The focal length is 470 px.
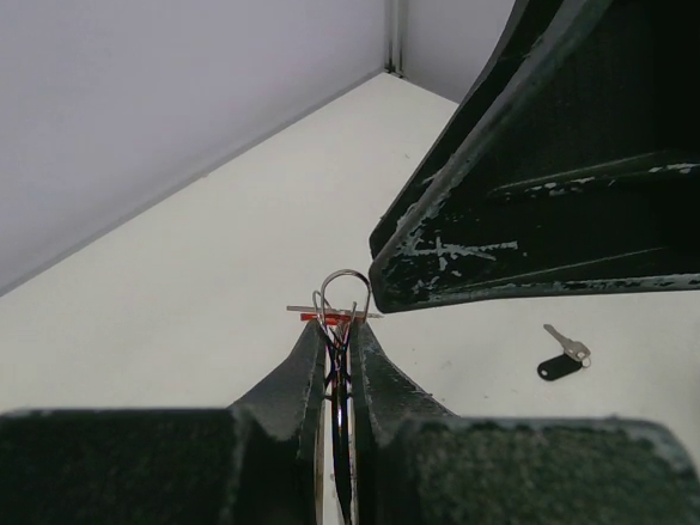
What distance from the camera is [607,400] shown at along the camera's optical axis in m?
0.457

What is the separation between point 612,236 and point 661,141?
0.021 m

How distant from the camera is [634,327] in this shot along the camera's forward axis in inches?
19.95

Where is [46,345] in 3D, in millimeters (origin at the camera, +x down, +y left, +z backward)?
(97, 357, -539)

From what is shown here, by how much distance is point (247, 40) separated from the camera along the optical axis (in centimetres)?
68.7

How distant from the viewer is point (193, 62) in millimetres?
647

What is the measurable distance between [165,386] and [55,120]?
34.9cm

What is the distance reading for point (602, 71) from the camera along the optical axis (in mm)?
92

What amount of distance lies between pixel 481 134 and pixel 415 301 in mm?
41

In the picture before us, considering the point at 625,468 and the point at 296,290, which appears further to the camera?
the point at 296,290

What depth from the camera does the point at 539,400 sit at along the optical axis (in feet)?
1.514

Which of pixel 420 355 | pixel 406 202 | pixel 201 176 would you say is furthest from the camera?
pixel 201 176

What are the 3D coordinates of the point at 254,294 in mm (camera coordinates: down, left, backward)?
(39, 116, -567)

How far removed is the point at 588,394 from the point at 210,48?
637 millimetres

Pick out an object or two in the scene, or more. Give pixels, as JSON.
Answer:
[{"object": "keyring", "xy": [344, 286]}]

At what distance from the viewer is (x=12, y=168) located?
55.0 centimetres

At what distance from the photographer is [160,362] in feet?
1.685

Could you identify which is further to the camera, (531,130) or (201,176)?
(201,176)
